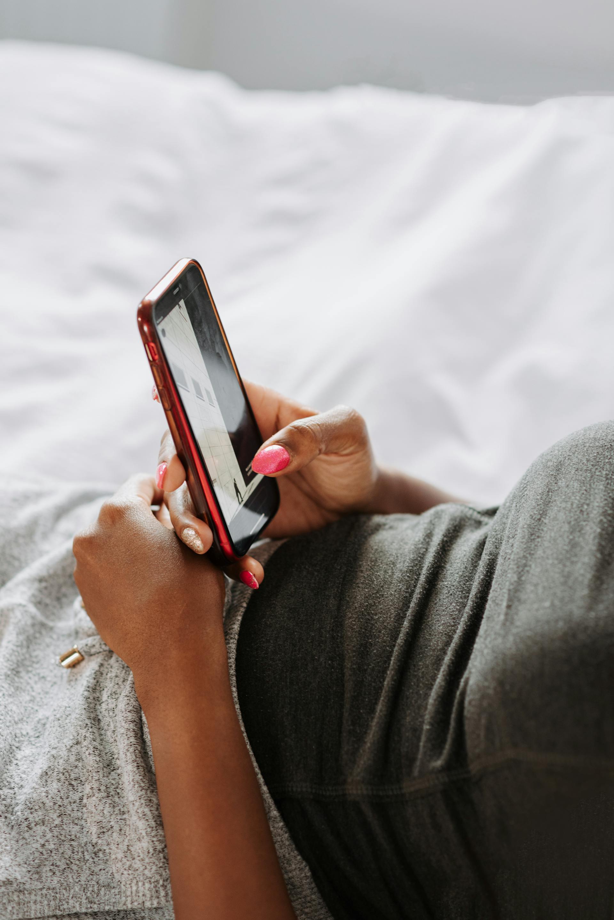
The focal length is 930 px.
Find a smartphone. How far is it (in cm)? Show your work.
Pixel: (206, 410)
Endpoints: (170, 270), (244, 554)
Size in the image = √((244 - 170)² + (554 - 270)²) = 293 px
Real size ≈ 13.9 cm
Depth = focal length · real size / size in the image = 930 · 13.9 / 293 = 44.1 cm
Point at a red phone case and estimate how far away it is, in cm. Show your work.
Pixel: (178, 413)
Endpoints: (159, 281), (217, 562)
Size in the image = √((217 - 159)² + (562 - 281)²) = 287 px
Real size ≈ 12.7 cm
Depth = focal length · real size / size in the image = 930 · 12.7 / 287 = 41.2 cm
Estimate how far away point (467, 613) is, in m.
0.41
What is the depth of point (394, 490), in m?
0.58
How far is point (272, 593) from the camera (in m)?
0.47
